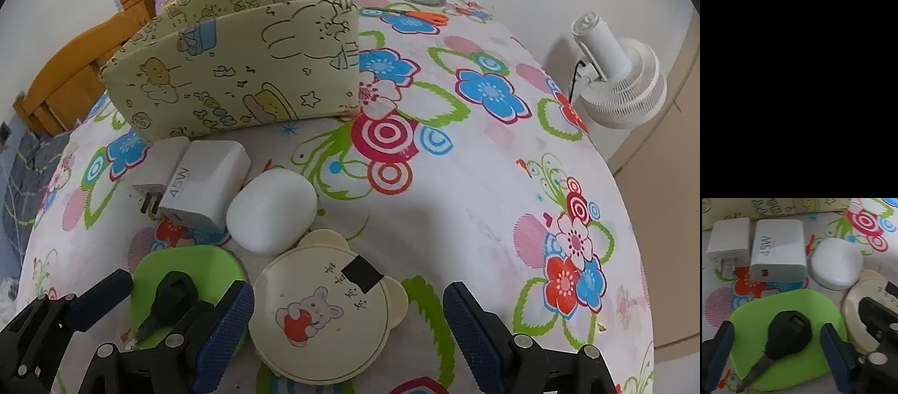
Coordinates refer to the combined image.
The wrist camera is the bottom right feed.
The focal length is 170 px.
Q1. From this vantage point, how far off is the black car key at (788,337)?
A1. About 4.7 inches.

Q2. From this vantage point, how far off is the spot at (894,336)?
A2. About 2.9 inches.

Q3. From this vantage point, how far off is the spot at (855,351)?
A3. About 3.4 inches.

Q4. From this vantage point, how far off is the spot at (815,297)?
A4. About 5.7 inches.

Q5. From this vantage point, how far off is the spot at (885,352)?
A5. About 2.8 inches.

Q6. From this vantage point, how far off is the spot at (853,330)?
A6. About 5.3 inches.

